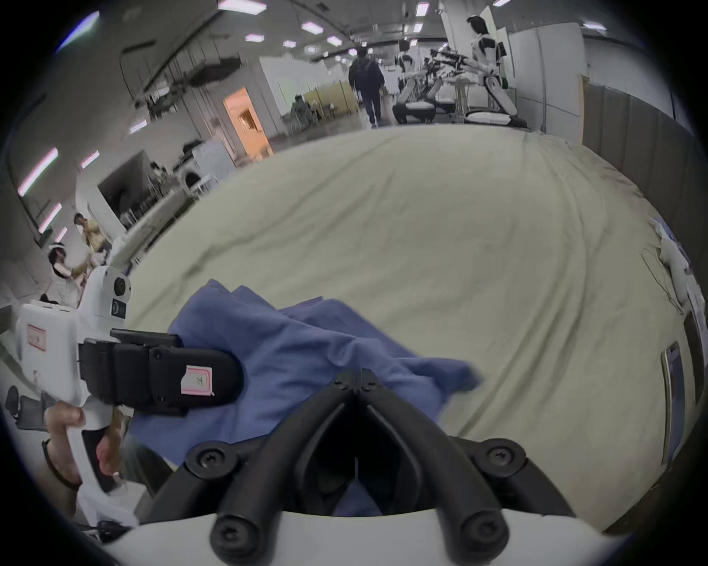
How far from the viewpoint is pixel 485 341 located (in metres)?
0.14

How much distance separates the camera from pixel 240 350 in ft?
0.51

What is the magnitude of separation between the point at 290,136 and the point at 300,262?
7.45m

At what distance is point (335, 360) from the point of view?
5.56 inches

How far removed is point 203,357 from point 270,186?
0.51 m

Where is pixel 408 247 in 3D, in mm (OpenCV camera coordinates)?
(60, -40, 224)

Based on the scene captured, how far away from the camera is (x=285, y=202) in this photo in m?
0.40

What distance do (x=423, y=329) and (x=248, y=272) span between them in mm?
237

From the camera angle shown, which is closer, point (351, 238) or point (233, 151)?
point (351, 238)

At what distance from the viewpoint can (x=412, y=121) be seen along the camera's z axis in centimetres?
274.9

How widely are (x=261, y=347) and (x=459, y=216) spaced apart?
26.3 cm

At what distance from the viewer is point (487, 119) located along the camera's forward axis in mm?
1426

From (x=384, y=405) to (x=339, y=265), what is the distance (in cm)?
17.6

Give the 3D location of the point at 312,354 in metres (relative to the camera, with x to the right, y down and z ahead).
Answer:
(-0.031, 0.053, 0.149)

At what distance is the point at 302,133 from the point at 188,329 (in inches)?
276.37

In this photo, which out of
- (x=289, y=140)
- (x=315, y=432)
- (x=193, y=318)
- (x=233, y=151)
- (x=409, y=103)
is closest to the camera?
(x=315, y=432)

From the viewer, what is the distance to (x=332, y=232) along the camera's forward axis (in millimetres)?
279

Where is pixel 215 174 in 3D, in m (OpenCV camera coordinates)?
(-1.769, -1.400, 2.080)

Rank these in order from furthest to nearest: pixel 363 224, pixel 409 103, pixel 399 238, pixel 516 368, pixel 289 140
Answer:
pixel 289 140
pixel 409 103
pixel 363 224
pixel 399 238
pixel 516 368

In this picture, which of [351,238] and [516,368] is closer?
[516,368]

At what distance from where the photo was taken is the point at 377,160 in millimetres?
440

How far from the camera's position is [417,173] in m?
0.34

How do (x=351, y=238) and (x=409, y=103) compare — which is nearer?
(x=351, y=238)
